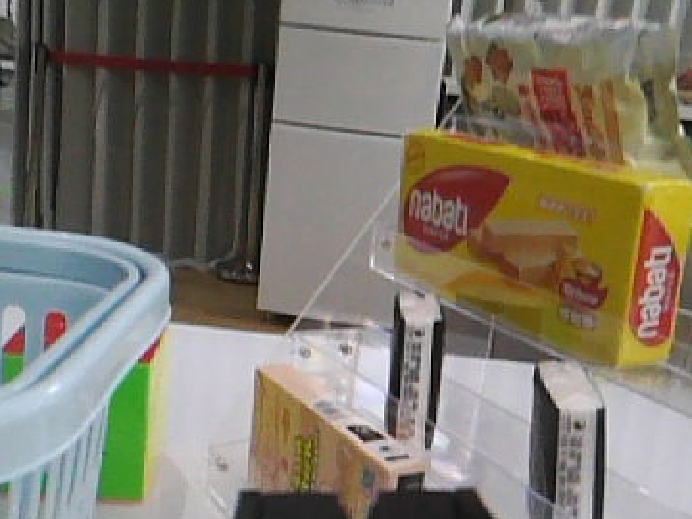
Out of the tan carton located at column 320, row 446 and the spot at pixel column 137, row 268, closest to the camera is the spot at pixel column 137, row 268.
The estimated depth of the spot at pixel column 329, row 421 from the camera is 0.507 m.
Between the spot at pixel column 617, row 58 and the spot at pixel column 70, row 273, the greater distance from the camera belongs to the spot at pixel column 617, row 58.
